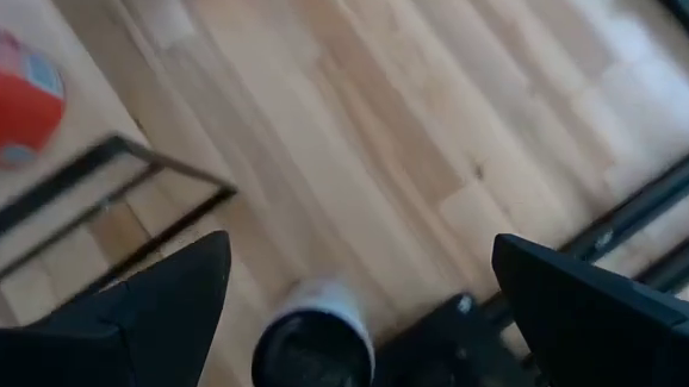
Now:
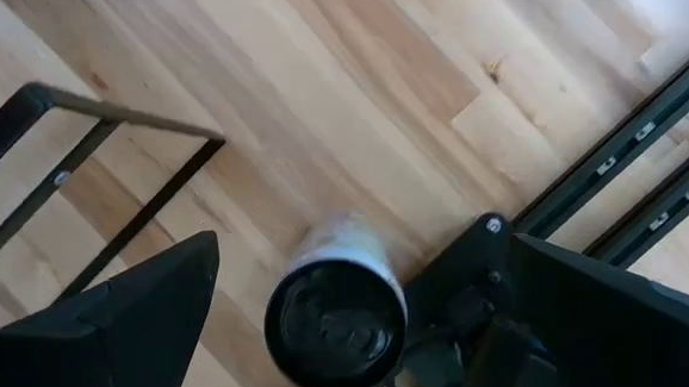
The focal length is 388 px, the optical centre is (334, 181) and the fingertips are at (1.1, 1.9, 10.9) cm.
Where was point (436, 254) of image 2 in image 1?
[409, 324]
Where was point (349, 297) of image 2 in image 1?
[327, 344]
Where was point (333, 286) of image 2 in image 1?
[314, 332]
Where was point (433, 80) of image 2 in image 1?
[425, 167]
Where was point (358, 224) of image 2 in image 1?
[342, 284]
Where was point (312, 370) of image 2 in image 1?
out of view
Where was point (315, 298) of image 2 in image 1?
[298, 341]
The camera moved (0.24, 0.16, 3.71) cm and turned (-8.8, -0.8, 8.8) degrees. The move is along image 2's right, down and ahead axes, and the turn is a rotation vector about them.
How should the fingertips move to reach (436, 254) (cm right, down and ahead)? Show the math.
In image 1: (409, 324)
Lens distortion: small
Corrected for the turn = (409, 324) rotated by (8.8, 0.8, -8.8) degrees = (427, 247)
Disparity in x = 427 - 436 = -9 px, too small to triangulate
Depth: about 30.2 cm
Right of the camera = (x - centre x) * depth / focal length = (436 - 334) * 30.2 / 388 = 7.9 cm
Down from the camera = (y - centre y) * depth / focal length = (254 - 181) * 30.2 / 388 = 5.7 cm
Offset = (right, down, depth) - fingertips = (7.9, 5.7, 30.2) - (1.1, 1.9, 10.9) = (6.8, 3.8, 19.3) cm
Would closing now pinch that exact spot? no
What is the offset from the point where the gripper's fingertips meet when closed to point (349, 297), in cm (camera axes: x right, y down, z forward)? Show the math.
In image 1: (327, 344)
Lens distortion: small
Corrected for the turn = (327, 344) rotated by (8.8, 0.8, -8.8) degrees = (352, 277)
Disparity in y = 277 - 297 = -20 px
Pixels from centre = 277 - 181 = 96 px
Depth = (focal length * move down - pixels from centre * move ahead) / disparity = (388 * 0.16 - 96 * 3.71) / (-20) = (62.08 - 356.16) / (-20) = -294.08 / (-20) = 14.7 cm
Right of the camera = (x - centre x) * depth / focal length = (349 - 334) * 14.7 / 388 = 0.6 cm
Down from the camera = (y - centre y) * depth / focal length = (297 - 181) * 14.7 / 388 = 4.4 cm
Offset = (right, down, depth) - fingertips = (0.6, 4.4, 14.7) - (1.1, 1.9, 10.9) = (-0.5, 2.5, 3.8) cm
Would closing now pinch that exact spot? no
